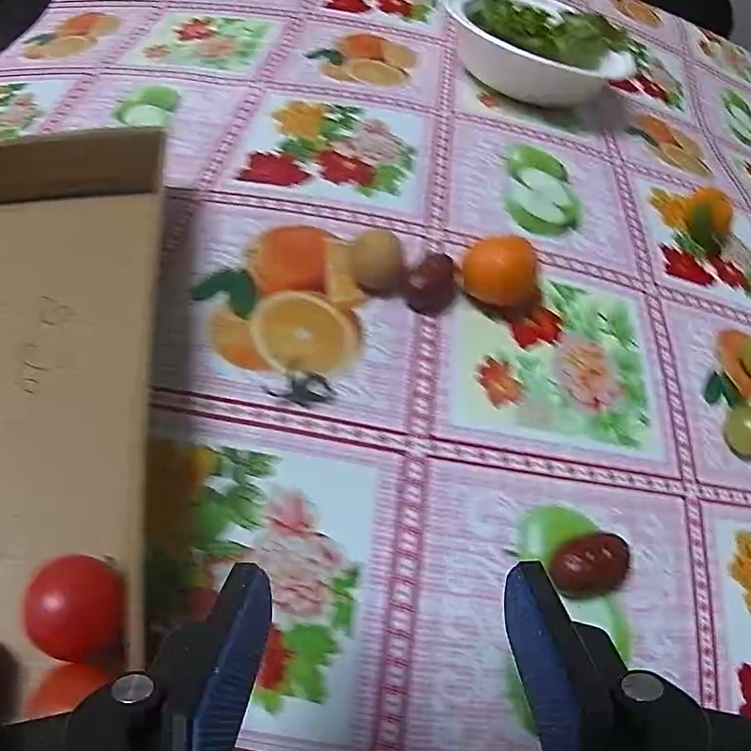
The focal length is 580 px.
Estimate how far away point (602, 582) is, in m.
0.19
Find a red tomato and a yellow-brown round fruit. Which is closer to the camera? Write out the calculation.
Red tomato: at (73, 600), depth ≈ 13.5 cm
Yellow-brown round fruit: at (375, 249), depth ≈ 23.9 cm
Depths: 13.5 < 23.9
Closer: red tomato
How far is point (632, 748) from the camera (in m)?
0.07
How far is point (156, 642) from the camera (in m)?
0.16
